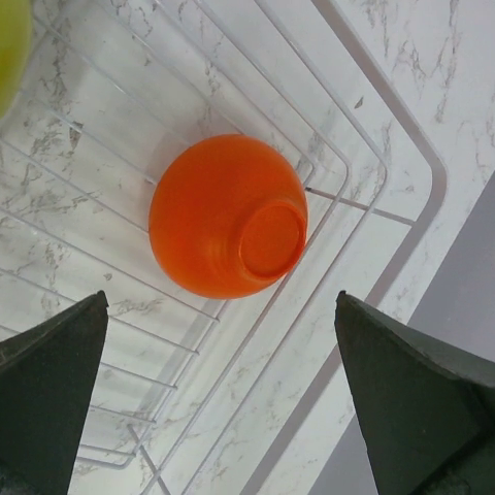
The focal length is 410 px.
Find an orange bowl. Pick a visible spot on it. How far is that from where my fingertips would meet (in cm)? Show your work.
Where the fingertips would meet: at (219, 304), depth ≈ 14.9 cm
Orange bowl: at (228, 216), depth ≈ 22.0 cm
Ahead = object depth - fingertip depth = 22.0 - 14.9 = 7.1 cm
Right of the fingertips ≈ 0.4 cm
Down from the fingertips ≈ -3.8 cm
Total distance = √(ahead² + right² + down²) = √(7.1² + 0.4² + (-3.8)²) = 8.1 cm
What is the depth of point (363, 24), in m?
0.31
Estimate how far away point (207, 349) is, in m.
0.34
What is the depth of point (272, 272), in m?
0.24
